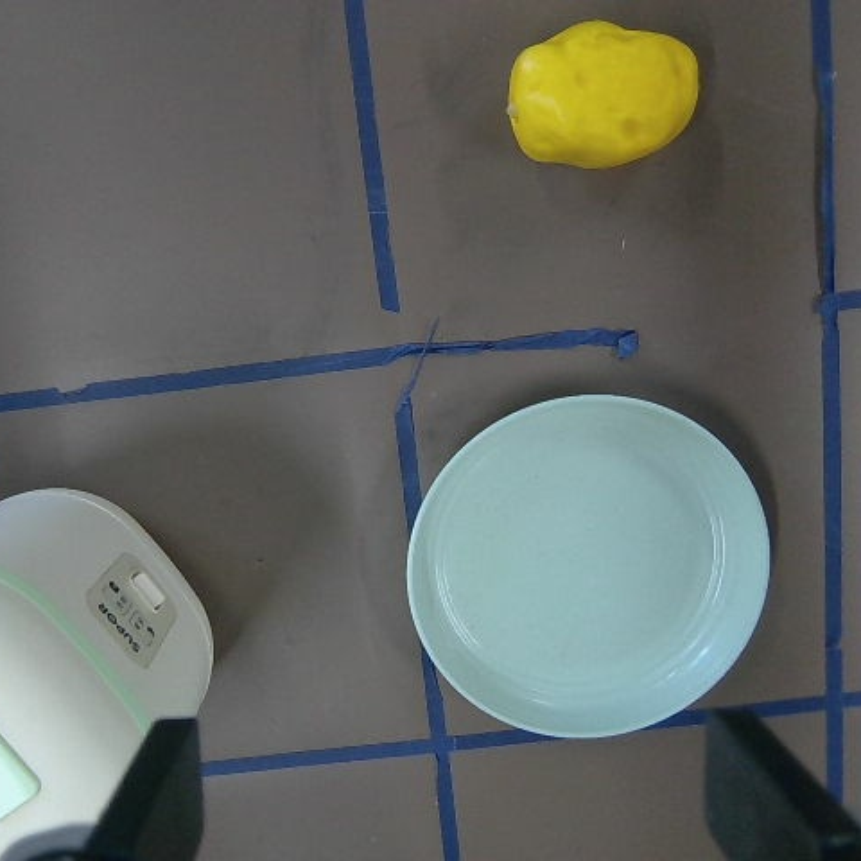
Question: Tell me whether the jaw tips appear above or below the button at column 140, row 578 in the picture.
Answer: Below

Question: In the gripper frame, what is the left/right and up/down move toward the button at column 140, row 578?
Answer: 13.3 cm to the left, 3.7 cm down

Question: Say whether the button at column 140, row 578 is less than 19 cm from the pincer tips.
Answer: No

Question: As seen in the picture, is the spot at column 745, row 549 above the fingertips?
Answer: Yes

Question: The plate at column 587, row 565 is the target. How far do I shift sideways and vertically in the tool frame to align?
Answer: 10.0 cm to the right, 4.6 cm down

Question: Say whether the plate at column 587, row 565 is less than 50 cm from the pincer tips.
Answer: Yes

